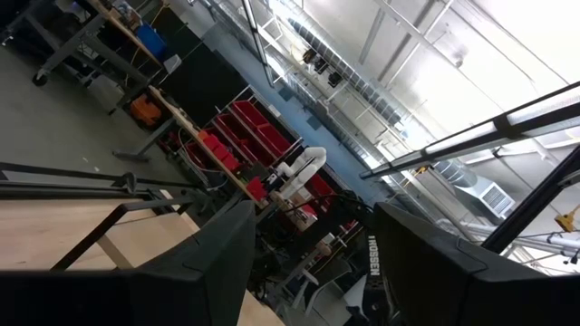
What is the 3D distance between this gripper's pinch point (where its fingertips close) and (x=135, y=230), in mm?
319

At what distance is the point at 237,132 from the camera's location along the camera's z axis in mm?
3761

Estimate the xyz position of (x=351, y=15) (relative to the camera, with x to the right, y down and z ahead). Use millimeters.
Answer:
(665, -1688, 3279)

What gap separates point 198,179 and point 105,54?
1779 millimetres

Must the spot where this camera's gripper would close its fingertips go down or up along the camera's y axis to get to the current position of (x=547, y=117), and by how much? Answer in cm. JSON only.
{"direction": "up", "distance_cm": 26.6}

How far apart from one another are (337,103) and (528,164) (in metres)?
2.43

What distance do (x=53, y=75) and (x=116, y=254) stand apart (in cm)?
410.6

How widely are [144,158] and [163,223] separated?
3.62 metres

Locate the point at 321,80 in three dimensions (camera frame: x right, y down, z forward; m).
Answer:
(0.439, -1.289, 4.410)

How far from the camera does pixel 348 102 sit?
4.36 meters

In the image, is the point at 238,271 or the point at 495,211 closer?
the point at 238,271

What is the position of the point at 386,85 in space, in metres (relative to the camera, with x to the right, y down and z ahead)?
(1.195, -1.016, 3.702)

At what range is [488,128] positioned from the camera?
1.90 metres

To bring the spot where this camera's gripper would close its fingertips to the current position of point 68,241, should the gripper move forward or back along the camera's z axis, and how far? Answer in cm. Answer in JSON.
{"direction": "forward", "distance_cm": 35.3}

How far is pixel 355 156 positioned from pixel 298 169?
215.8 cm

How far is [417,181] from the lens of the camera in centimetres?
409.1

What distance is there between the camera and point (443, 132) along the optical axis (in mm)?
3446

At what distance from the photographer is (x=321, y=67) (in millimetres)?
4418

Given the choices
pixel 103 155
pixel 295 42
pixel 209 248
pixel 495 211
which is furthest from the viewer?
pixel 295 42

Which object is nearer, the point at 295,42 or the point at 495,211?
the point at 495,211

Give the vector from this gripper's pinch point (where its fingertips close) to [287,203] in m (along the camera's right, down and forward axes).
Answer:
(-0.049, 0.319, 2.547)

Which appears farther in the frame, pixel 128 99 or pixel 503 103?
pixel 128 99

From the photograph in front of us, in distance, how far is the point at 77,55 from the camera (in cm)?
328.4

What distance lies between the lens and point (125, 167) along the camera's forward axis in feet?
9.86

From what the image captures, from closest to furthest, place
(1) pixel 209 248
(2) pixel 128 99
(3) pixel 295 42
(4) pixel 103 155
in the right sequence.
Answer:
(1) pixel 209 248 → (4) pixel 103 155 → (2) pixel 128 99 → (3) pixel 295 42

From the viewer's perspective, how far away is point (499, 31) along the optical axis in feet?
6.84

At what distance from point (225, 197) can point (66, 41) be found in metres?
2.32
